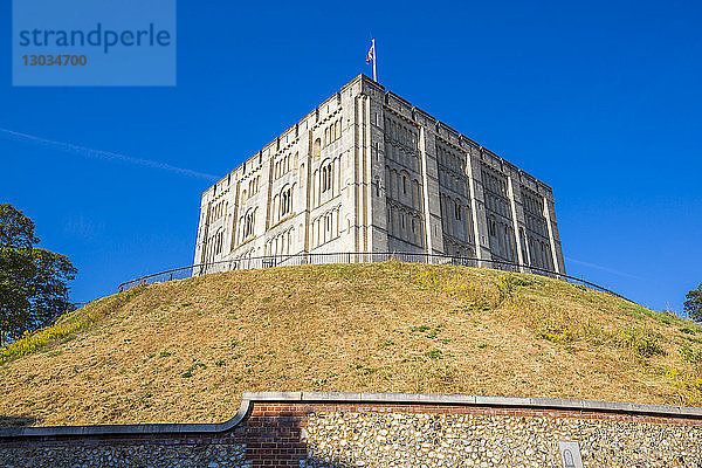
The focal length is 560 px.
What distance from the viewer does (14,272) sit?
112ft

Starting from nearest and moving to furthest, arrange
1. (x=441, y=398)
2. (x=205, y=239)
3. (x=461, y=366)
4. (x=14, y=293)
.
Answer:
1. (x=441, y=398)
2. (x=461, y=366)
3. (x=14, y=293)
4. (x=205, y=239)

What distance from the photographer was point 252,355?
2166cm

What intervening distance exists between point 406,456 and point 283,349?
9719mm

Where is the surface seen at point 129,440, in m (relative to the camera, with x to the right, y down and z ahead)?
(-5.17, 4.81, 13.15)

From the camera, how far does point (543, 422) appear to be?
45.8 ft

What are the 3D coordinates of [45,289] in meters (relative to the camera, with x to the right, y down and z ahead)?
(-21.19, 3.85, 39.06)

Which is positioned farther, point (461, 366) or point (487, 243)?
point (487, 243)

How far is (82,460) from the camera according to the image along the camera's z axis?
12992 mm

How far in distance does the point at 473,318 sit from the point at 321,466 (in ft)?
44.2

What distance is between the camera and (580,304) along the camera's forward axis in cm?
2908

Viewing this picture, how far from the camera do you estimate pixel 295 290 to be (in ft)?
98.4

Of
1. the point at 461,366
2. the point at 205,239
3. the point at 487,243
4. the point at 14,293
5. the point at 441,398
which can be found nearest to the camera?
the point at 441,398

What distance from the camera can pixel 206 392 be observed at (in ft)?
61.5

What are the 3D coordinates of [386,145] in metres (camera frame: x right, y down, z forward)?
(3.13, -7.74, 49.41)

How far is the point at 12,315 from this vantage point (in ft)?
111

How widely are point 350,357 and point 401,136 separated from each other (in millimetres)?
34322

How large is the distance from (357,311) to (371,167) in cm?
2235

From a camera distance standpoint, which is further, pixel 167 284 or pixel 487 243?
pixel 487 243

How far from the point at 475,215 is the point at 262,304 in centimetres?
3189

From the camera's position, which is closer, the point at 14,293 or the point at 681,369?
the point at 681,369

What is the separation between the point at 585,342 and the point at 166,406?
15914mm

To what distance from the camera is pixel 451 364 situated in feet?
63.9
